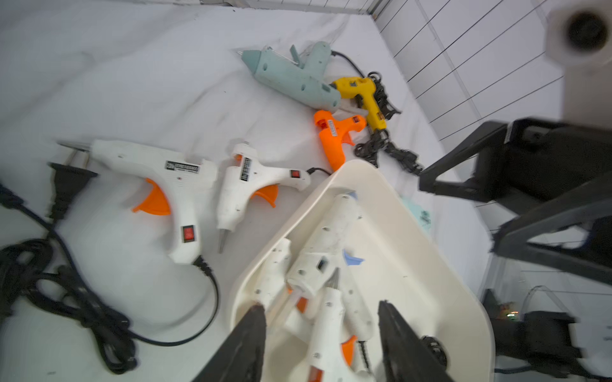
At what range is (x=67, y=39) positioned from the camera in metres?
0.22

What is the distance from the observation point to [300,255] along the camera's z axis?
0.26m

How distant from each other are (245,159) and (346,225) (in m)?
0.16

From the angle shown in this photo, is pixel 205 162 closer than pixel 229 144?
Yes

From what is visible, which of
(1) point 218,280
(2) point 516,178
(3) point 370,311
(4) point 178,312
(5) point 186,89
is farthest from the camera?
(3) point 370,311

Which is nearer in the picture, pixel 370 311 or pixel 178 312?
pixel 178 312

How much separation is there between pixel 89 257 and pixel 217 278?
0.352 feet

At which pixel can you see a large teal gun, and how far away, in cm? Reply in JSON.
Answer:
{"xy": [295, 76], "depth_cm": 32.9}

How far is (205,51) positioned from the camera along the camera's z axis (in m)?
0.30

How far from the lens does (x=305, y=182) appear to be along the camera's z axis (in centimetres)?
31.1

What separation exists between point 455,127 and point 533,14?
0.24 m

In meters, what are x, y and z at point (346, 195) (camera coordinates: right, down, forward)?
(0.047, 0.006, 0.321)

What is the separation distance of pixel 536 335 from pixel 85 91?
27.60 inches

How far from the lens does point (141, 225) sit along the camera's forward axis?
209 mm

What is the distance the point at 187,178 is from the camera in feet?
0.77

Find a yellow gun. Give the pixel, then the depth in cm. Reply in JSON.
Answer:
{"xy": [364, 94], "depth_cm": 42.4}

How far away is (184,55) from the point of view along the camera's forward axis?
10.99 inches

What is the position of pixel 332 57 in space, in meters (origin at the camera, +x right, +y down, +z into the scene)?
(0.038, -0.265, 0.452)

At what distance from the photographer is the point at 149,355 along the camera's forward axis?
0.19 m

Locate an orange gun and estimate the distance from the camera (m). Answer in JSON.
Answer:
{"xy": [334, 135], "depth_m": 0.350}
